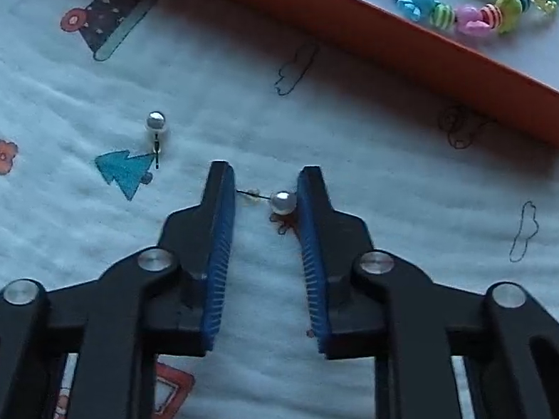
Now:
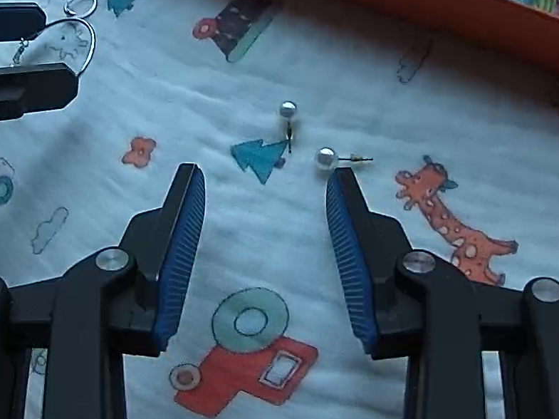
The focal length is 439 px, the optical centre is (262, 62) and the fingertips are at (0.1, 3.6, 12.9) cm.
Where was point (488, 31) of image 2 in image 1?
[378, 47]
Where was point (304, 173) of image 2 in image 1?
[172, 190]
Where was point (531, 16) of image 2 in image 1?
[425, 36]
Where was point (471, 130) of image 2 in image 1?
[351, 151]
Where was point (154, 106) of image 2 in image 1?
[17, 105]
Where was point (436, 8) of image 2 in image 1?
[323, 18]
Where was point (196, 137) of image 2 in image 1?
[59, 143]
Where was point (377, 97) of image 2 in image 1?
[252, 109]
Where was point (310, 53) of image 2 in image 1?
[184, 55]
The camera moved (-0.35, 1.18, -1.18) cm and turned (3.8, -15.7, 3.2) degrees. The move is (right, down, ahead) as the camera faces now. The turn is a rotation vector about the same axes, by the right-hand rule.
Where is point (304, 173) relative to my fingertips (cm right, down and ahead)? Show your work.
Match in image 1: (172, 190)
Lens distortion: small
Without the rotation = (172, 190) rotated by (-3.8, 15.7, -3.2) degrees = (301, 222)
Parallax in y = 222 - 173 = 49 px
Pixels from centre = 222 - 62 = 160 px
Depth = (focal length * move down - pixels from centre * move ahead) / parallax = (439 * 1.18 - 160 * (-1.18)) / 49 = (518.02 - (-188.8)) / 49 = 706.82 / 49 = 14.4 cm
Right of the camera ≈ 1.4 cm
Down from the camera ≈ 3.8 cm
From the fingertips = (right, down, depth) - fingertips = (1.4, 3.8, 14.4) - (0.1, 3.6, 12.9) = (1.3, 0.2, 1.5) cm
If I closed now, would that point be between the fingertips? maybe
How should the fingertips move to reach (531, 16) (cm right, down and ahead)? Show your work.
Match in image 1: (425, 36)
Lens distortion: too large to triangulate
Depth by eye ≈ 12.0 cm
Right of the camera ≈ 8.6 cm
Down from the camera ≈ -1.5 cm
From the fingertips = (right, down, depth) - fingertips = (8.6, -1.5, 12.0) - (0.1, 3.6, 12.9) = (8.5, -5.1, -0.9) cm
If I closed now, would that point be between the fingertips? no
